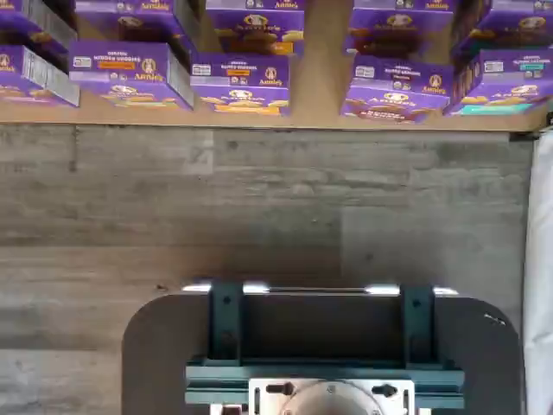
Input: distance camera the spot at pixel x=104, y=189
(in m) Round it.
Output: 1.00 meters
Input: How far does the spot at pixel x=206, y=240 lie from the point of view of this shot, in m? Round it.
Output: 0.99 meters
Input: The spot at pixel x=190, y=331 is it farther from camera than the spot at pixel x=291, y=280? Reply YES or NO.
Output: NO
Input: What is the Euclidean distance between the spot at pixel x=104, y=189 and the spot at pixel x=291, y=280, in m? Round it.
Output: 0.40 meters
